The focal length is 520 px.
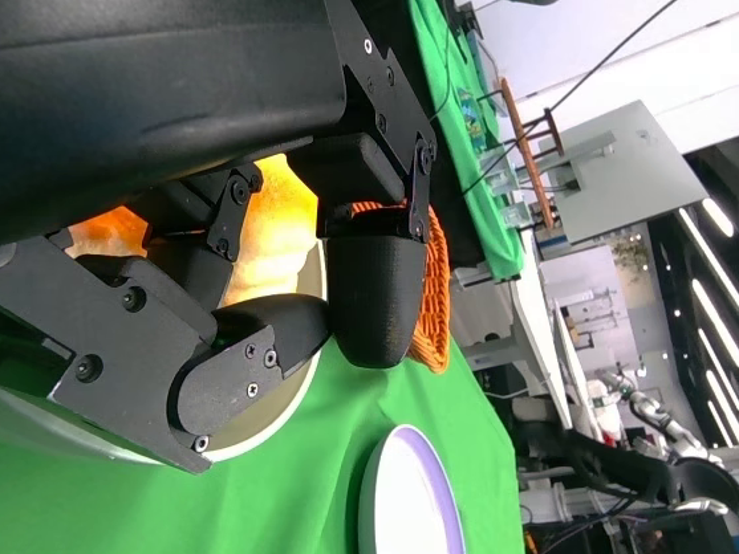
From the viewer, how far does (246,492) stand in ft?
1.028

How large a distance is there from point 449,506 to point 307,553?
0.808ft

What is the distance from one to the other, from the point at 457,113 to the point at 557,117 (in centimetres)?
129.4

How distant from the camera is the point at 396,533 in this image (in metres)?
0.460

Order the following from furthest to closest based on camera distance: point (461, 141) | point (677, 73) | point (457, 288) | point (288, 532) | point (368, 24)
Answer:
1. point (677, 73)
2. point (457, 288)
3. point (461, 141)
4. point (368, 24)
5. point (288, 532)

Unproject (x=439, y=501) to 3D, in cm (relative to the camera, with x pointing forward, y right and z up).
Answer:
(54.1, 7.2, -23.2)

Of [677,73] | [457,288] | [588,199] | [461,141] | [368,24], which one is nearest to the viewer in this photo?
[368,24]

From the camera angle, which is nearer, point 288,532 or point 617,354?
point 288,532

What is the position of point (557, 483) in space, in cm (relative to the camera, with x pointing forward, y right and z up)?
(274.6, 98.5, -107.9)

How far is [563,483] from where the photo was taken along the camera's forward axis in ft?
9.047

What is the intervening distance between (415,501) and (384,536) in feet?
0.245

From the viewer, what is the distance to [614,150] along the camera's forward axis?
5.034 feet

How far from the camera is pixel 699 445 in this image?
2.261m

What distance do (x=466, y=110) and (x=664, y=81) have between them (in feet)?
4.507

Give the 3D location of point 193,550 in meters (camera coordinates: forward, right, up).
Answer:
(0.265, -0.090, -0.140)

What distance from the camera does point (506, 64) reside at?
1981 mm

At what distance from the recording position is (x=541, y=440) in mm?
2014

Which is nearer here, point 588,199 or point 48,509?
point 48,509

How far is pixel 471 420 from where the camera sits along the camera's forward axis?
2.512 ft

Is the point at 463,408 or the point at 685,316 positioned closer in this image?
the point at 463,408

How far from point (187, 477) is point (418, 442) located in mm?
286

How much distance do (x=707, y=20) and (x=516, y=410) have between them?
1561 mm

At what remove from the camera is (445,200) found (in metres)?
1.070
